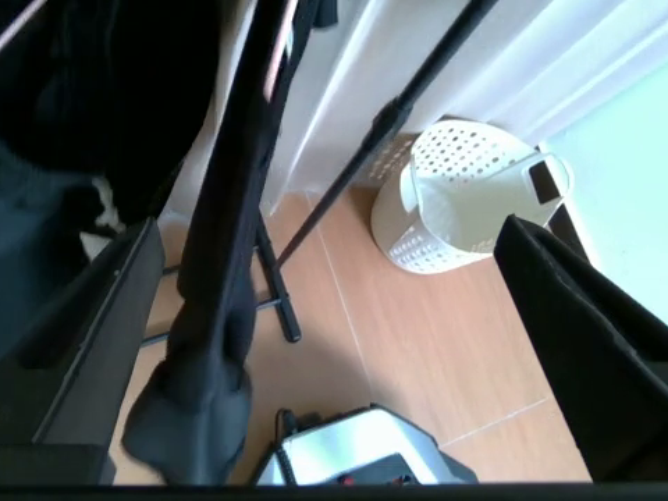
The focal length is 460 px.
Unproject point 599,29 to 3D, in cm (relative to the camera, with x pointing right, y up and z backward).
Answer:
(50.7, 42.5, -90.0)

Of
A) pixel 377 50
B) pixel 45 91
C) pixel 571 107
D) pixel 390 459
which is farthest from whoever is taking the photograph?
pixel 571 107

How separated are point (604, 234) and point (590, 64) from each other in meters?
0.65

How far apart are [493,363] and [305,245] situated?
27.41 inches

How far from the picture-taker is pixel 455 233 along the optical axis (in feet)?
4.99

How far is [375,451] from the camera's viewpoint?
998 millimetres

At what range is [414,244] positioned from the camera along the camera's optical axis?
122.7 centimetres

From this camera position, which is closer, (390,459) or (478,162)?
(390,459)

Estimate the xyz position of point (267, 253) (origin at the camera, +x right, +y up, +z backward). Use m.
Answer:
(-0.195, -0.010, -1.294)

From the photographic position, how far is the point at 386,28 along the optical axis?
2.093 ft

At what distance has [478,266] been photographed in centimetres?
154.4

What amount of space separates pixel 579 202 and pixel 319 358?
39.99 inches

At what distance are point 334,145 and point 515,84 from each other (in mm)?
434

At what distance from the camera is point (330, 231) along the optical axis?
142.2 centimetres

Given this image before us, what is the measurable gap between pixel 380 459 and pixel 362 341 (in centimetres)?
38.4

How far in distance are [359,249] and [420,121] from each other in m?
0.46

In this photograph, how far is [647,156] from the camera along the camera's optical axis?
132.1cm

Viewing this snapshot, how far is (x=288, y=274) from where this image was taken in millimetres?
1329

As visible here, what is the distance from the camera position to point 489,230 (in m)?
1.46

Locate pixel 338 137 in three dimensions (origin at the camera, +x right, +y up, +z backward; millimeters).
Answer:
(8, 254, -1010)

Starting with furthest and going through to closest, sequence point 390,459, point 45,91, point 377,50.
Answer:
point 390,459
point 377,50
point 45,91

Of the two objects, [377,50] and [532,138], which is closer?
[377,50]

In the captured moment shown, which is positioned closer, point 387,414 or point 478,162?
point 387,414
